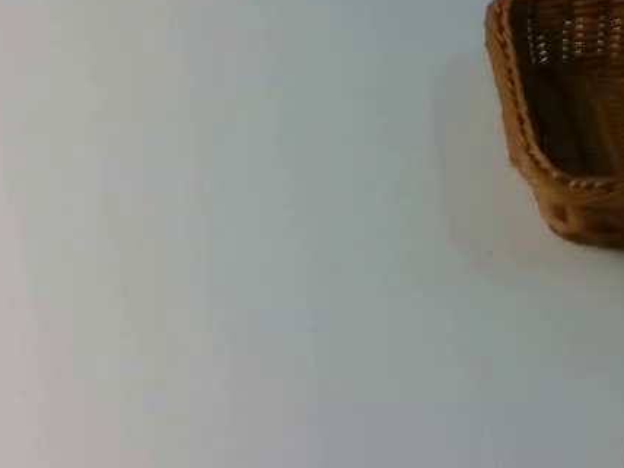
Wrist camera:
Input: From where the camera stands, is point x=283, y=175 or point x=336, y=436 closer?
Output: Point x=336, y=436
Input: I'm trying to figure out if point x=153, y=203 or point x=174, y=70 is closer to the camera. Which?
Output: Point x=153, y=203
Input: What's the z-distance of point x=61, y=73 from the camera? Round it.
Output: 66 centimeters
Input: Measure point x=336, y=436 to point x=223, y=5, straight line. Round it.
Output: 39 centimeters
Input: Length of the straight line joining point x=174, y=70 and point x=114, y=98? Round it.
Output: 5 centimeters
Input: Estimate the real-world distance between point x=283, y=175 and point x=153, y=203. Round it.
Output: 8 centimeters
Input: Depth estimate for point x=223, y=5, please. Round it.
Output: 71 centimeters
